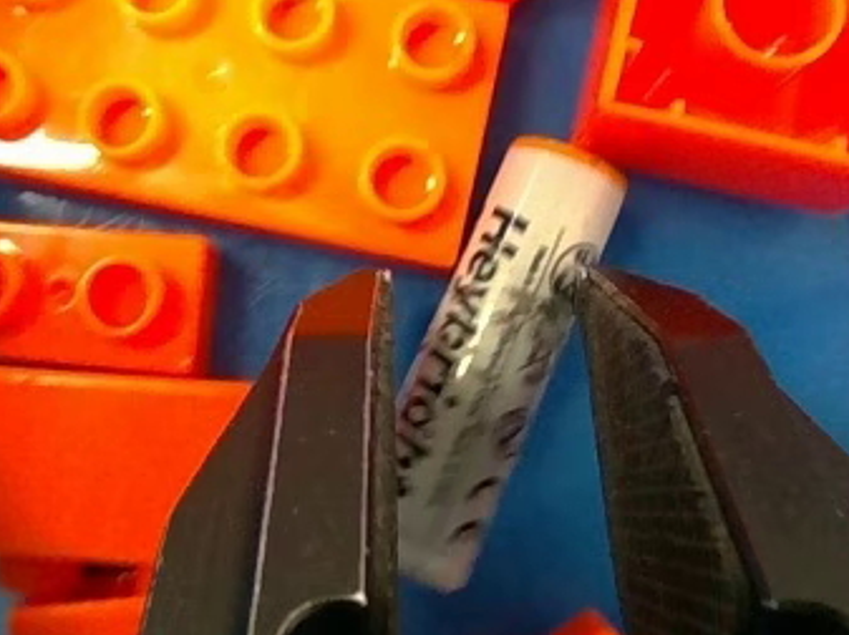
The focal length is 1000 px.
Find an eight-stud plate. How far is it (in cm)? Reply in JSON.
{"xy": [217, 84], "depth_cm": 11.1}
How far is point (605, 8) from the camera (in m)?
0.114
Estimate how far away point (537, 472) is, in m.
0.113
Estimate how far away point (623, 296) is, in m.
0.086
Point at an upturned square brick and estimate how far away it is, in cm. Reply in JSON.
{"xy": [774, 8], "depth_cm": 10.8}
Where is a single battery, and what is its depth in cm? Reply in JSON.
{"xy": [502, 364], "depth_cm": 10.4}
